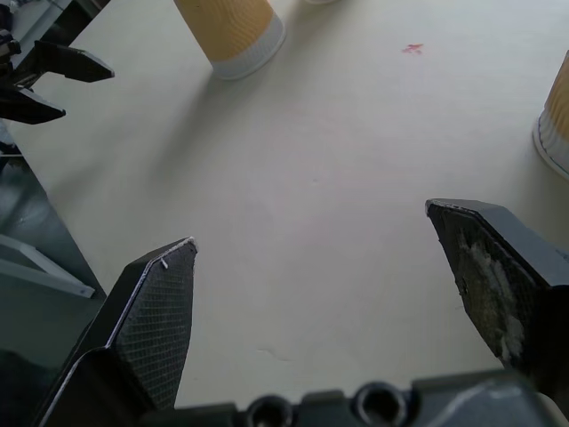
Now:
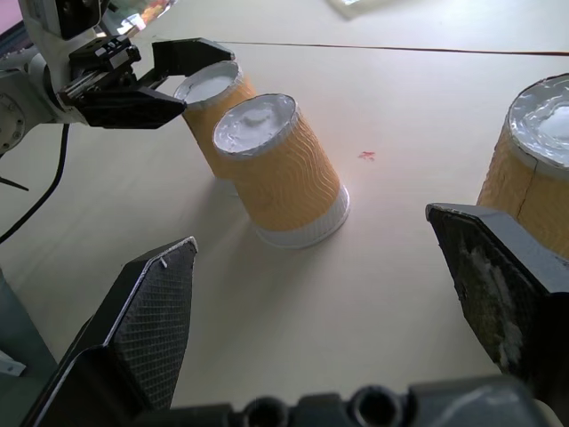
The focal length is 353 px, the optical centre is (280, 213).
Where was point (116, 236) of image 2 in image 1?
[153, 160]
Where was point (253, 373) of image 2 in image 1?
[282, 297]
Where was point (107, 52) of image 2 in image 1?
out of view
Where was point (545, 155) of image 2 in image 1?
out of view
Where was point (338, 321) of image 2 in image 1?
[379, 248]
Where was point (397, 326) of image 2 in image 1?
hidden
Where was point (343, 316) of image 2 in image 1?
[385, 243]
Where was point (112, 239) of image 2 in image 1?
[148, 164]
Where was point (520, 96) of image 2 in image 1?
out of view
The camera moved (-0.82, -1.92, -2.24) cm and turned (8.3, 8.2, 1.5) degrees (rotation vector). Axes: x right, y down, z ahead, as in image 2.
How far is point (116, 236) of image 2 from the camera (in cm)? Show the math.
Same point in image 1: (153, 160)
Lens distortion: small
Without the rotation = (153, 160) rotated by (-8.3, -8.2, -1.5) degrees = (93, 214)
Shift in x = 93 − 116 = -23 px
Pixels from centre = 93 − 280 = -187 px
Depth = (focal length × move right − pixels from centre × move ahead) ÷ shift = (353 × (-0.82) − (-187) × (-2.24)) ÷ (-23) = (-289.46 − 418.88) ÷ (-23) = -708.34 ÷ (-23) = 30.8 cm
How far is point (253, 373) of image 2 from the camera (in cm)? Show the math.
Same point in image 1: (282, 297)
Lens distortion: small
Without the rotation = (282, 297) rotated by (-8.3, -8.2, -1.5) degrees = (233, 355)
Shift in x = 233 − 253 = -20 px
Pixels from centre = 233 − 280 = -47 px
Depth = (focal length × move right − pixels from centre × move ahead) ÷ shift = (353 × (-0.82) − (-47) × (-2.24)) ÷ (-20) = (-289.46 − 105.28) ÷ (-20) = -394.74 ÷ (-20) = 19.7 cm
